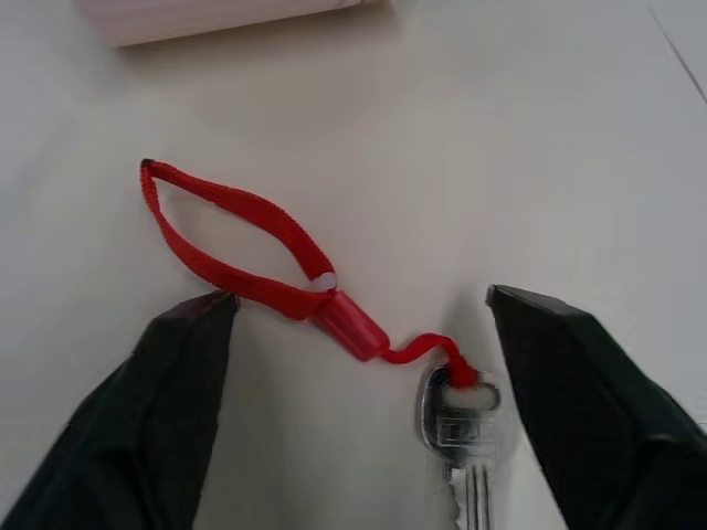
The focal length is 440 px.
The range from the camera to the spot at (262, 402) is 9.8 centimeters.
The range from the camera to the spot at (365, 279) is 11.1 centimeters.
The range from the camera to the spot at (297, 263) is 10.8 centimeters.
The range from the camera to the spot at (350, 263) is 11.2 centimeters.
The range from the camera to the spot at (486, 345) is 10.8 centimeters.
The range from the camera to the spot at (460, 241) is 11.9 centimeters.
